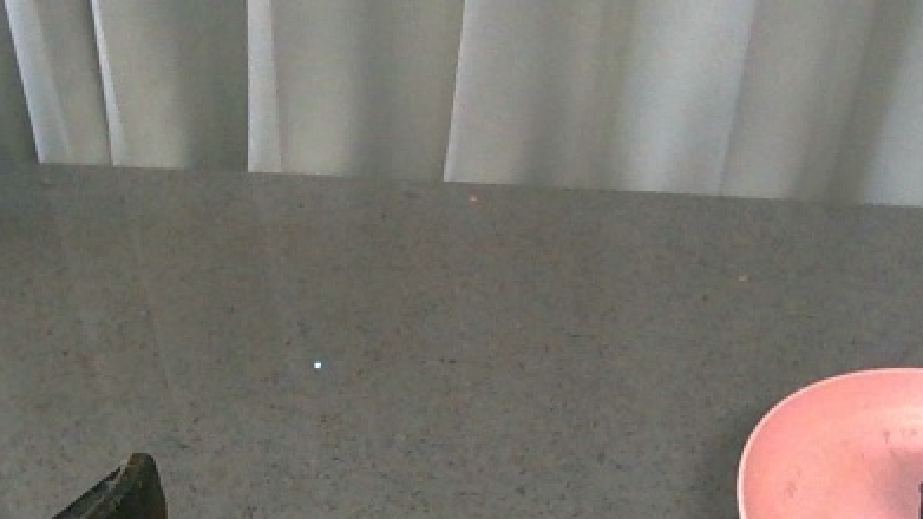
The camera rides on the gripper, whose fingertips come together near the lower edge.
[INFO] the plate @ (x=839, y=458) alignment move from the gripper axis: right: 18.2 centimeters; down: 22.7 centimeters
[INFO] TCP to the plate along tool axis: 27.8 centimeters
